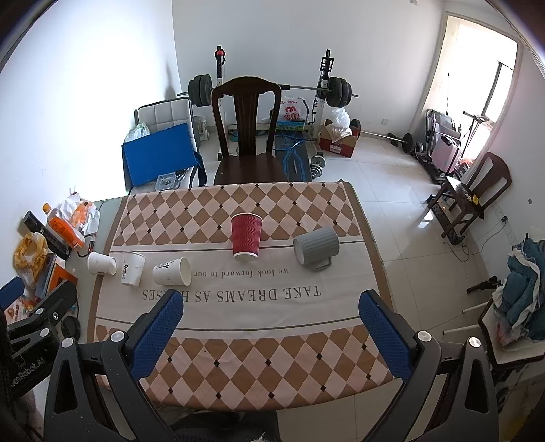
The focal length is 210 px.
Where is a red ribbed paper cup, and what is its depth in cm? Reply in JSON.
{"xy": [246, 237], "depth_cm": 53.7}
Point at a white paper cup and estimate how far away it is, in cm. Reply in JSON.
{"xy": [171, 271], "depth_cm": 47.3}
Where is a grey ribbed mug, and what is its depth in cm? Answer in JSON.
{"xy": [317, 250], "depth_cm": 51.5}
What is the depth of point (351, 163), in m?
2.033
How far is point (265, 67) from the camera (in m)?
1.651
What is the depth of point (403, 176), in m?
1.995
